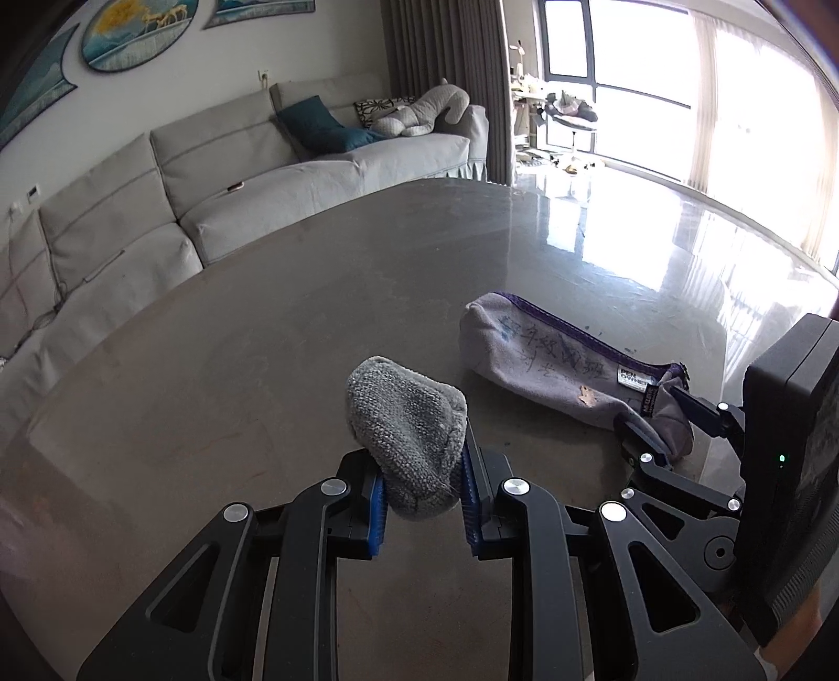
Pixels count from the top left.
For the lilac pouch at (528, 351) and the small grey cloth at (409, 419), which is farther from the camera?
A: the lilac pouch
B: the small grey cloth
A
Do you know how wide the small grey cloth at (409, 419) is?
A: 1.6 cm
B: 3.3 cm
B
